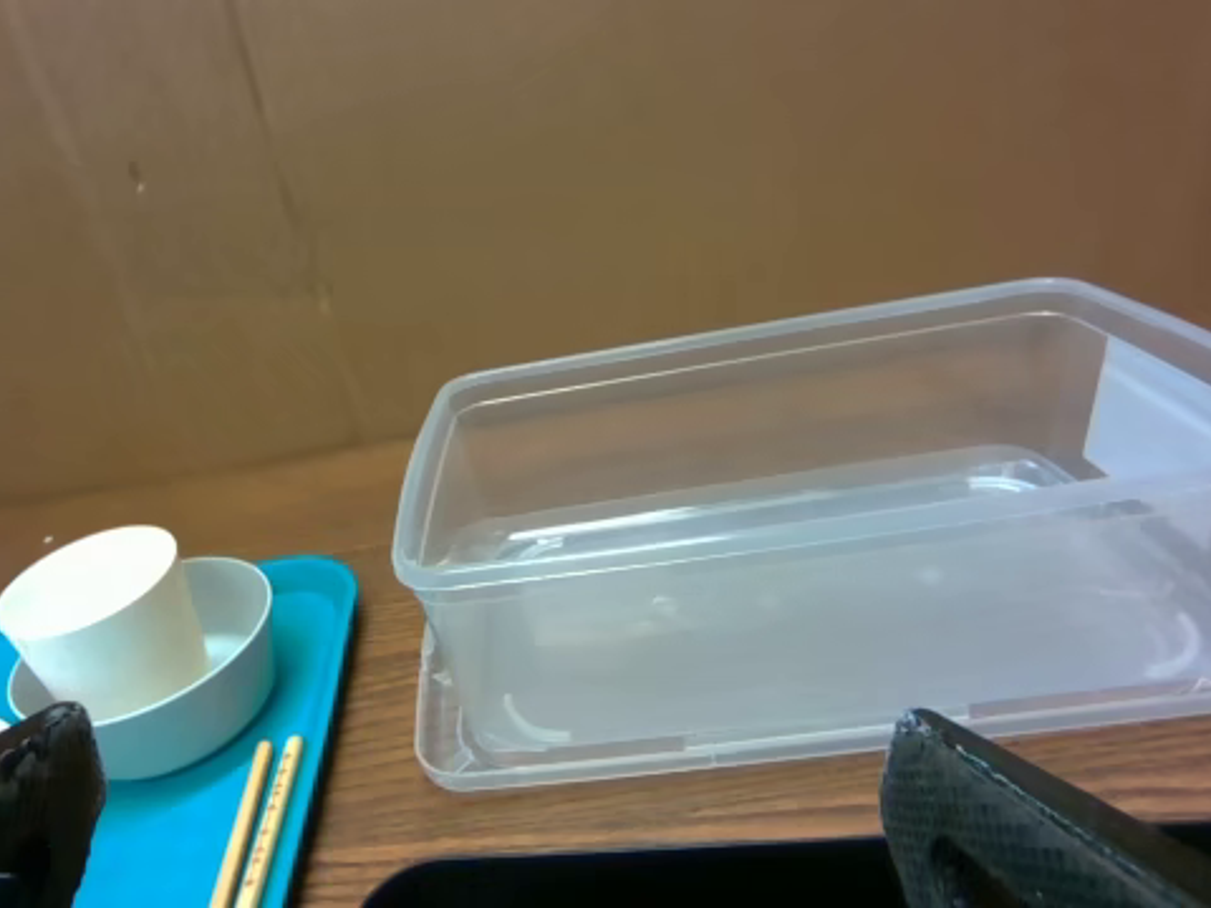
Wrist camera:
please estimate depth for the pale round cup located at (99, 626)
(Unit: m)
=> 0.317 m
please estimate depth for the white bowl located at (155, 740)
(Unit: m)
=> 0.336 m
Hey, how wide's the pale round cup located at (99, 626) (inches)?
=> 2.7 in
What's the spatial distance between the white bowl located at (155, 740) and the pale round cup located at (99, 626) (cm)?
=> 5.6 cm
